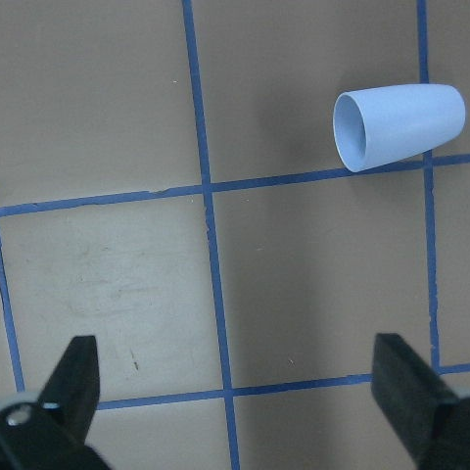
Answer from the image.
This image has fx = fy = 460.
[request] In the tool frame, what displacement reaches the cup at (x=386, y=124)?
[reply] right: 150 mm, up: 82 mm, forward: 284 mm
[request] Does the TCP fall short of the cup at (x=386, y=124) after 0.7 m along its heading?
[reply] no
